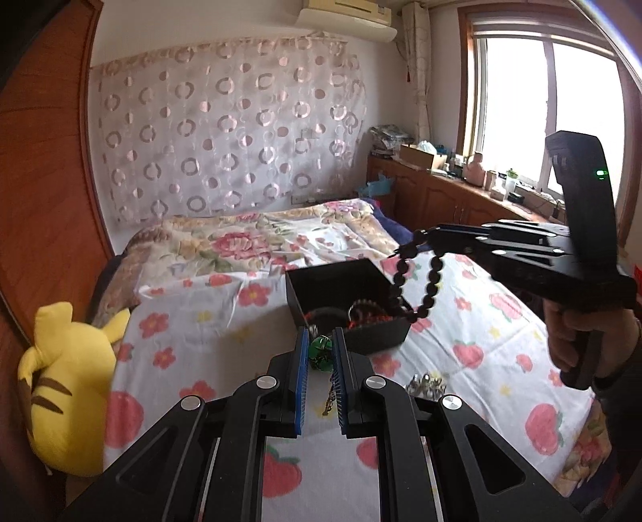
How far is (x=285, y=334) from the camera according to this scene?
0.31 m

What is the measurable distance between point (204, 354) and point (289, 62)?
83.72 inches

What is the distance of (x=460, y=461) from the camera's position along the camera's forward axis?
0.132 feet

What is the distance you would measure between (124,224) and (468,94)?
3037 millimetres

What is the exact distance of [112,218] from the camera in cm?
150.1

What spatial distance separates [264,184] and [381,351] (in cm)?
195.4

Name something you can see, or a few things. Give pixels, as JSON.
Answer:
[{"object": "green-bead chain", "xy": [321, 353]}]

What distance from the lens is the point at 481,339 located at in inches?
11.82

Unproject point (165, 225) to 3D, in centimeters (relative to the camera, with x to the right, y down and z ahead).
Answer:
(-82.7, -25.4, 111.3)

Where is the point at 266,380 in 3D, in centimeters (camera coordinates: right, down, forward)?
(-1.9, 3.7, 7.9)

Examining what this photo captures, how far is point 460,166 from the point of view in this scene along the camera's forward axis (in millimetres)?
1568

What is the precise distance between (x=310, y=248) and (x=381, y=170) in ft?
4.66

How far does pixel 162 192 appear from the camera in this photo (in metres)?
1.63

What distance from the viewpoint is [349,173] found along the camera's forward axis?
7.079 ft

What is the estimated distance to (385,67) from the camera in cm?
166.6

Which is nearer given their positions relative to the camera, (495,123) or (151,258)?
(151,258)

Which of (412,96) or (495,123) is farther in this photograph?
(412,96)
